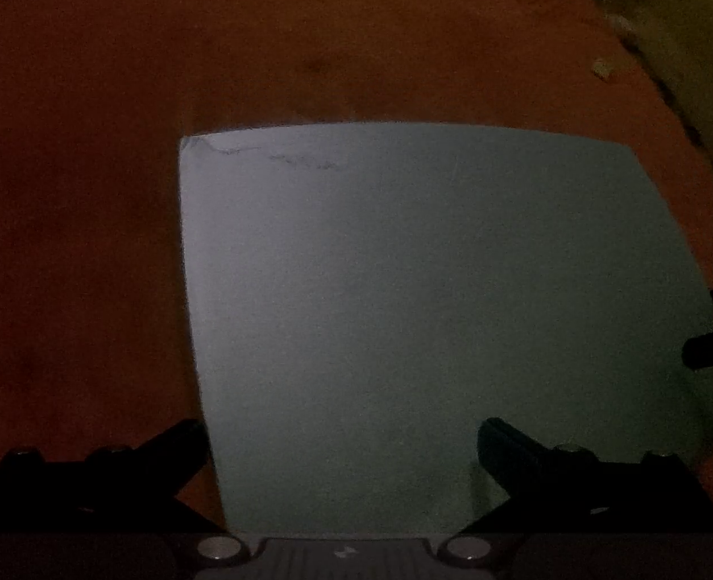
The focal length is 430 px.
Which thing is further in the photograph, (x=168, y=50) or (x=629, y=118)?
(x=629, y=118)

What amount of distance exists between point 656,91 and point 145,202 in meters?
0.86

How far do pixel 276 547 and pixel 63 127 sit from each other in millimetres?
388

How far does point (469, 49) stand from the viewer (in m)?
0.45

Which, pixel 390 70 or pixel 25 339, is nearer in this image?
pixel 25 339

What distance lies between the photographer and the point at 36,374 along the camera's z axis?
0.742 ft

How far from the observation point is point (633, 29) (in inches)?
28.57

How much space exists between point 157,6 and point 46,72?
14.8cm

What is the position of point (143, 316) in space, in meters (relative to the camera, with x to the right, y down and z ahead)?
(-0.143, 0.016, 0.260)

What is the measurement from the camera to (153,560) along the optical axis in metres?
0.05

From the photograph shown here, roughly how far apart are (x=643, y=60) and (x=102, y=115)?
959 mm

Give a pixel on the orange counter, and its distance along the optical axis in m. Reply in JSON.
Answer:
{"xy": [36, 212], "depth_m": 0.262}

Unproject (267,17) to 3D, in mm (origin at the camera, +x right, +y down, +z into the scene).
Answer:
(-95, -303, 392)

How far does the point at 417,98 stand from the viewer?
0.39 metres

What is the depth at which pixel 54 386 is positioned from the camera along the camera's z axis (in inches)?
8.95

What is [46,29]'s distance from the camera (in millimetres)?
327

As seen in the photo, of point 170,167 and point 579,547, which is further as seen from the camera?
point 170,167

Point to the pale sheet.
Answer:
[422,315]

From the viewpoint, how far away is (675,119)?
582 millimetres
